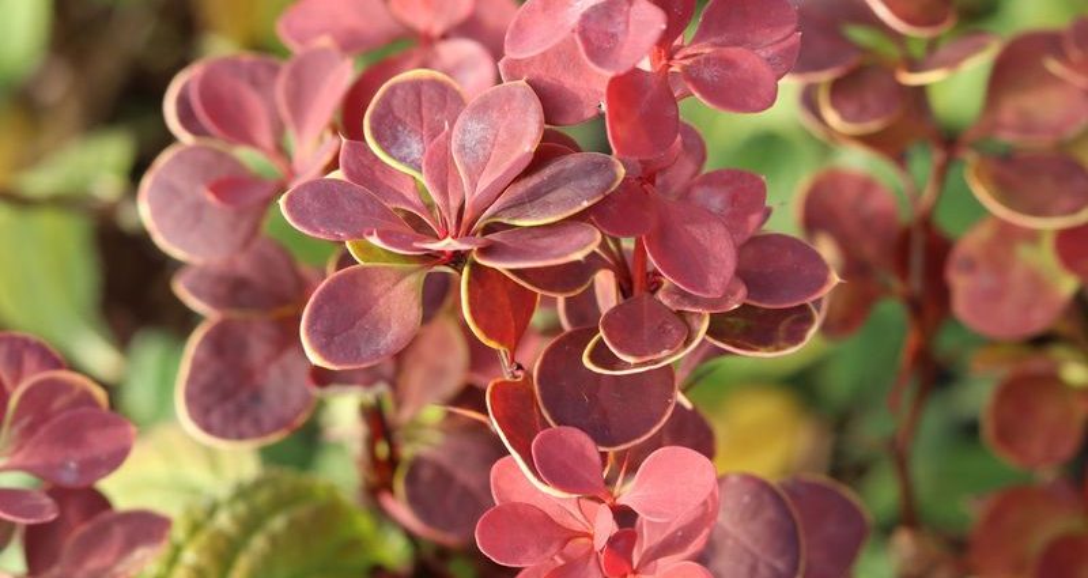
How wide is the rosette of leaves at (444, 215) where the fingers would close on it? Answer in a sentence.
It's about 4.0 cm across.
The dark red leaf at (601, 395) less wide than 3.4 cm? (yes/no)
Yes.
how far away is the red leaf at (556, 191) from the camera in this shot
Answer in a sentence.
The depth is 25.1 cm.
